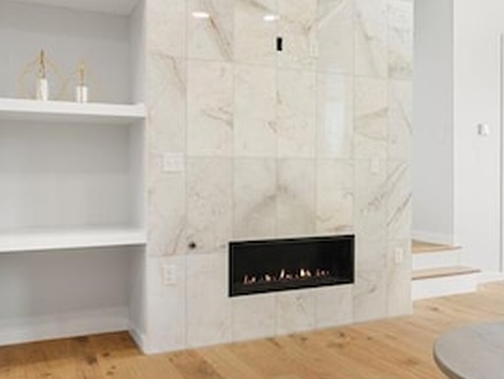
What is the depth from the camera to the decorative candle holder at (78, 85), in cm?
367.2
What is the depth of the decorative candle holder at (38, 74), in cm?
358.6
